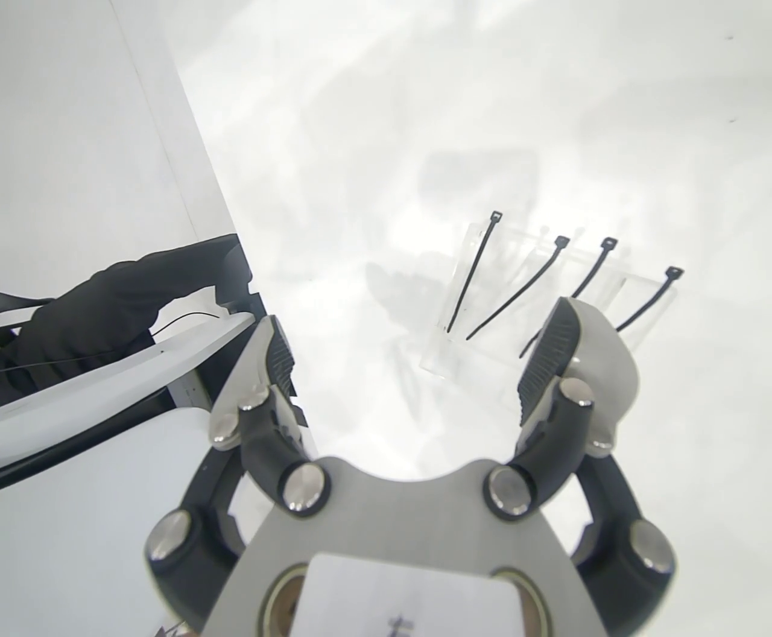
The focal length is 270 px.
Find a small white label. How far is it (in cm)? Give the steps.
Pixel: (347, 598)
Endpoints: (301, 595), (518, 595)
Size in pixels = 518 − 301 = 217 px
Actual size ≈ 3.5 cm
Distance = focal length × actual size ÷ size in pixels = 270 × 3.5 ÷ 217 = 4.4 cm
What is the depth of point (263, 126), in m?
0.207
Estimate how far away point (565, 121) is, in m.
0.143
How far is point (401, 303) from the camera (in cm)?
20.9
